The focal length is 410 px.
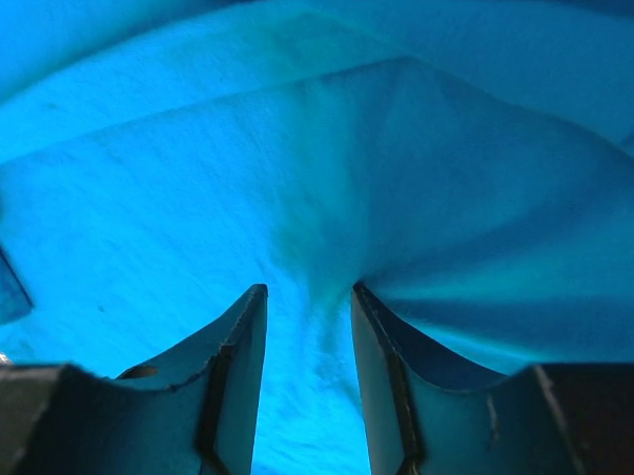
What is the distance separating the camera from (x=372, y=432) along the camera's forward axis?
102mm

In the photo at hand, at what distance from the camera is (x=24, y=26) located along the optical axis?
14.3 centimetres

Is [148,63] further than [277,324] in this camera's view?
No

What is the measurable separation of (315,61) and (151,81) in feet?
0.194

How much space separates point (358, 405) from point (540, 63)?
158mm

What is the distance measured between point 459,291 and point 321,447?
0.456 ft

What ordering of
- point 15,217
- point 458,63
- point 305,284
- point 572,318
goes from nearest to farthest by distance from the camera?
1. point 458,63
2. point 572,318
3. point 305,284
4. point 15,217

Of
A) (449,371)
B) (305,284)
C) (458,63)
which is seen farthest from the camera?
(305,284)

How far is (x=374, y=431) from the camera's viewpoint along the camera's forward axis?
98 millimetres

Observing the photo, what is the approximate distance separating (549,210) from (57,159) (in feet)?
0.617

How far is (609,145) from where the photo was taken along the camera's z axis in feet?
0.328

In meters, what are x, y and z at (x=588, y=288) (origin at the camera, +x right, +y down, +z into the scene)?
(0.078, 0.015, 0.117)

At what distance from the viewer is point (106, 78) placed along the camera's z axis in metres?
0.141

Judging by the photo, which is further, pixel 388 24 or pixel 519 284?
pixel 519 284

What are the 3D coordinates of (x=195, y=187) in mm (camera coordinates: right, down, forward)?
(-46, -19, 154)

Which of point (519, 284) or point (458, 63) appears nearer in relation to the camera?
point (458, 63)

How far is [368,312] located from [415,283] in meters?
0.031

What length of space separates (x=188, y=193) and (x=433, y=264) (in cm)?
9.3

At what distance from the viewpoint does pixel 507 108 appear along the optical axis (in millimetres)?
106

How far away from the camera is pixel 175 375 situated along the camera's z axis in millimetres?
71

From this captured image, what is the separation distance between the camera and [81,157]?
6.64 inches

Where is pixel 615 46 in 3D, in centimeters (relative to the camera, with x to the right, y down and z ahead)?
(6.3, -4.0, 8.6)

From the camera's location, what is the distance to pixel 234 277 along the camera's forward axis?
0.561ft
